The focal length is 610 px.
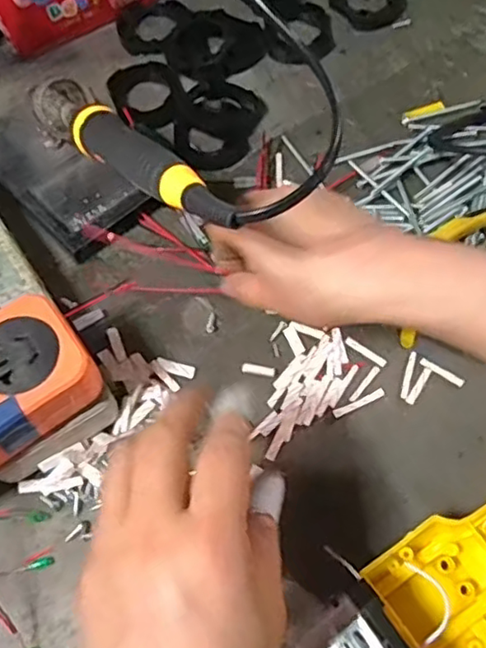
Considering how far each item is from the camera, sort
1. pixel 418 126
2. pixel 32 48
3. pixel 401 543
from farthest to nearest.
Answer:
1. pixel 32 48
2. pixel 418 126
3. pixel 401 543

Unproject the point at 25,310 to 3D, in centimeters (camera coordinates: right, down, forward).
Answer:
(-10.9, -0.6, 31.7)

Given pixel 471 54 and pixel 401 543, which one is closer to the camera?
pixel 401 543

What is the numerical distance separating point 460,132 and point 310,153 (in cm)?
11.0

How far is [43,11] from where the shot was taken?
0.48 metres

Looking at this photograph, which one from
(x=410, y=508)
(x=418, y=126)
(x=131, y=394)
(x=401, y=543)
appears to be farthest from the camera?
(x=418, y=126)

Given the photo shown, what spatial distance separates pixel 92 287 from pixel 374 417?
0.20 meters

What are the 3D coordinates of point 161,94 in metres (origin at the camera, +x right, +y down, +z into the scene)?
(-0.059, -0.169, 0.471)

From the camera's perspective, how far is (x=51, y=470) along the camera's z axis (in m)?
0.34

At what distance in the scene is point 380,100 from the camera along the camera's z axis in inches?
18.33

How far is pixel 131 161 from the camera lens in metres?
0.43

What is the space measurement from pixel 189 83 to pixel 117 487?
0.35 meters

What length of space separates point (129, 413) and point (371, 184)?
22.5 centimetres

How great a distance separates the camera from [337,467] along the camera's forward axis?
33.8cm

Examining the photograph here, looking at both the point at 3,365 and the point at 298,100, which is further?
the point at 298,100

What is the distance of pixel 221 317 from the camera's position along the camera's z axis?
0.39m

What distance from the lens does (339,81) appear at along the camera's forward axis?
48.0 centimetres

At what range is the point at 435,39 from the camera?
49.5 cm

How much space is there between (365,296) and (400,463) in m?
0.12

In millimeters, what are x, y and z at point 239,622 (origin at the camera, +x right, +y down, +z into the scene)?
(-1, 98, 193)

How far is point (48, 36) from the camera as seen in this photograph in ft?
1.65

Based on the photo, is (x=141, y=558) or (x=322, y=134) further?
(x=322, y=134)

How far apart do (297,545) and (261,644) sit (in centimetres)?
12.7
